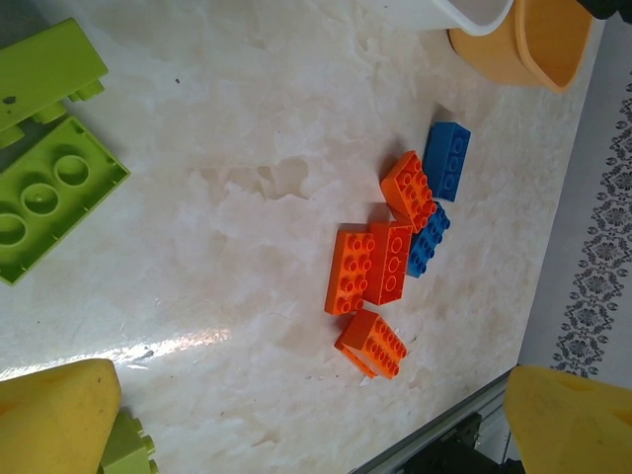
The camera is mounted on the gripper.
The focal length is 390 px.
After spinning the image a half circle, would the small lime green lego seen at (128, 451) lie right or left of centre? right
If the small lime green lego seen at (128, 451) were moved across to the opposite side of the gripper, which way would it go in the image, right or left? right
